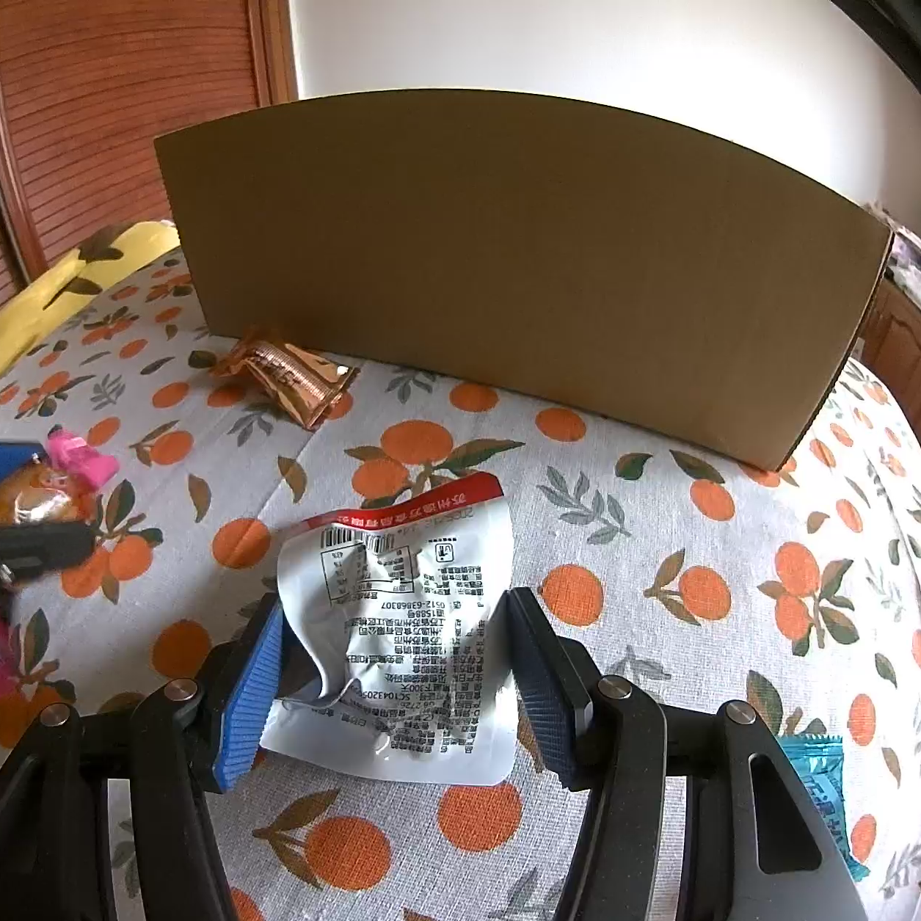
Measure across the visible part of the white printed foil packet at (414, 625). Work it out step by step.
True size ≈ 5.4 cm
Edges: (287, 620), (504, 629)
Size in the image = √((504 - 287)² + (629 - 620)²) = 217 px
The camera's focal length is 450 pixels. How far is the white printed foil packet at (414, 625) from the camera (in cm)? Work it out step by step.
Distance = focal length · true size / size in the image = 450 · 5.4 / 217 = 11.2 cm
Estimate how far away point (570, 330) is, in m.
0.152
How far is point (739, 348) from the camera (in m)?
0.121
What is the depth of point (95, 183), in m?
0.524
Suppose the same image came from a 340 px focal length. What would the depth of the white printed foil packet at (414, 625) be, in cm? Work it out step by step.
Distance = focal length · true size / size in the image = 340 · 5.4 / 217 = 8.5 cm
